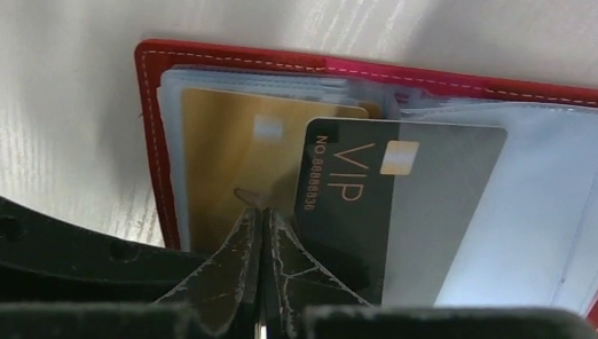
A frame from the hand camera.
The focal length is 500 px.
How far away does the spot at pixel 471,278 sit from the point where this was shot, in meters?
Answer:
0.157 m or so.
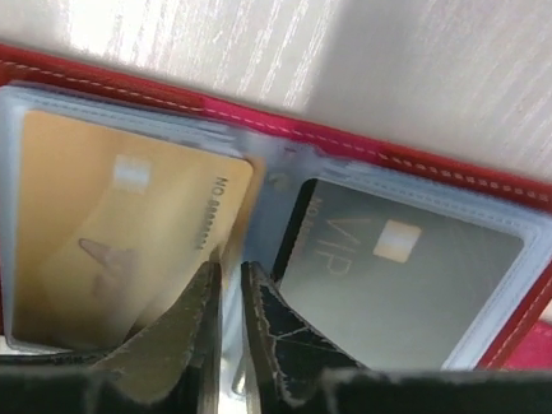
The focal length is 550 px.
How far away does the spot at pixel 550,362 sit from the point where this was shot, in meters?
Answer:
0.164 m or so.
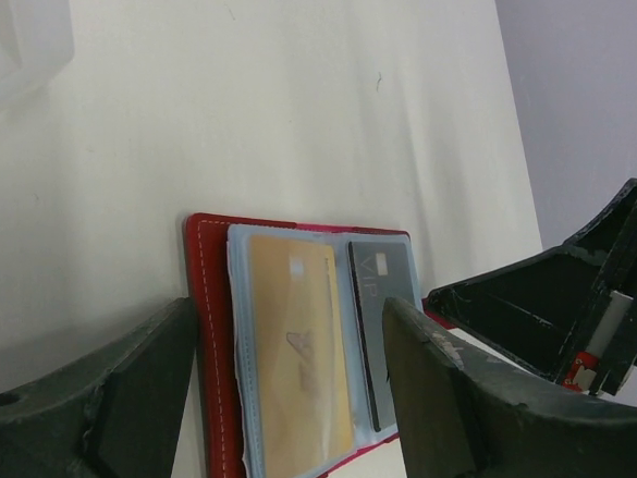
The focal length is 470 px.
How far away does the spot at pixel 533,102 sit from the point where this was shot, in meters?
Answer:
0.658 m or so.
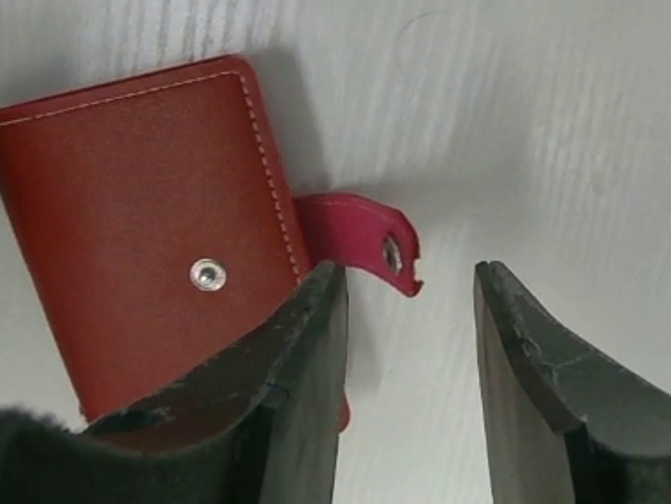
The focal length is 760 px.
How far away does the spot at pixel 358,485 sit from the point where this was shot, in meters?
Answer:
0.240 m or so.
